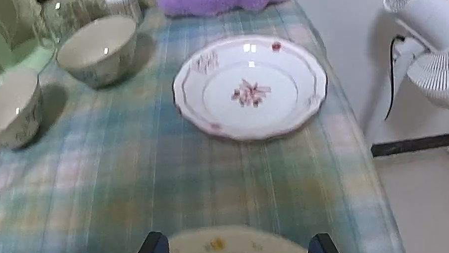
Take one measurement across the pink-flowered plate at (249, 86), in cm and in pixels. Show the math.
True span ≈ 17.6 cm
Edges: (173, 87), (326, 87)
Span in the image = 326 - 173 = 153 px
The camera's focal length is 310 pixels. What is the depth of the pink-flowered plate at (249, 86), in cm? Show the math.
Depth = focal length · true span / span in the image = 310 · 17.6 / 153 = 35.7 cm
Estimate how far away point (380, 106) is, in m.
0.667
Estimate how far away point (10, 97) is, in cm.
36.3
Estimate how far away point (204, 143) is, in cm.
33.7
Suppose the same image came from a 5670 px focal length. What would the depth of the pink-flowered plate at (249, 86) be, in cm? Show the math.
Depth = focal length · true span / span in the image = 5670 · 17.6 / 153 = 652.2 cm
